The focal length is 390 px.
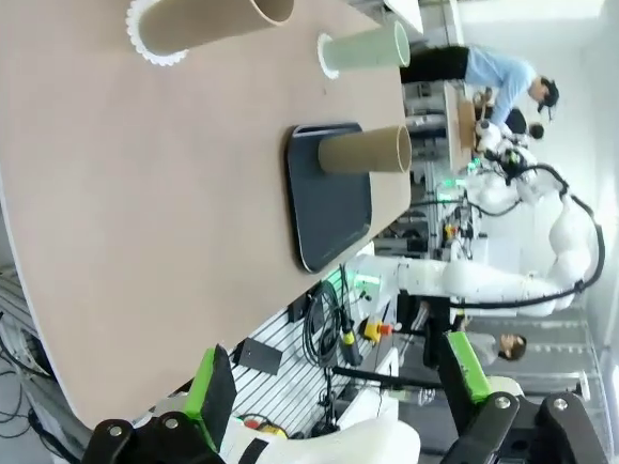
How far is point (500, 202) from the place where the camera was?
8.226 ft

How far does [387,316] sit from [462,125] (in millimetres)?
1445

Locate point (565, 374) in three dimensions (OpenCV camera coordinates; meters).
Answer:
(3.058, 1.715, 3.682)

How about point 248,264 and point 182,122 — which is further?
point 248,264

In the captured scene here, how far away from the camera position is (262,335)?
0.823 metres

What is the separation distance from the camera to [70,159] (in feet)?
1.003

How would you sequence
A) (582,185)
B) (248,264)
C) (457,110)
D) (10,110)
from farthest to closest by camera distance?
1. (582,185)
2. (457,110)
3. (248,264)
4. (10,110)

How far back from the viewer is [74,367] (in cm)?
30.7

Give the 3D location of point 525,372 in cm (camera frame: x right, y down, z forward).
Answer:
(259.6, 169.6, 392.3)

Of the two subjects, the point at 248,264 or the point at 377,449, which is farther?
the point at 248,264

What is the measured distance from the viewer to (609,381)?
3173mm

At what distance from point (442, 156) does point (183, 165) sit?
259.5 cm

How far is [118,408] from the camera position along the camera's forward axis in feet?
1.141

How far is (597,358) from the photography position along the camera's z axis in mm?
3672

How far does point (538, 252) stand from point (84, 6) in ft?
17.892

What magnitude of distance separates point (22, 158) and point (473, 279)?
1.047 metres

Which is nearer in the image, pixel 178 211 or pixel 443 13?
pixel 178 211

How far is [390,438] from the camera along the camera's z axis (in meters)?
0.448

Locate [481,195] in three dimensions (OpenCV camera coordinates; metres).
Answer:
(1.204, -0.258, 2.507)

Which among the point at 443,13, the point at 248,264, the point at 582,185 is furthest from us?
the point at 582,185

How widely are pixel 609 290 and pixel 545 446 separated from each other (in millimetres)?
4867

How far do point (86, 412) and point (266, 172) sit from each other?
411mm

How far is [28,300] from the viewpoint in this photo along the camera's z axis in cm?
27.3
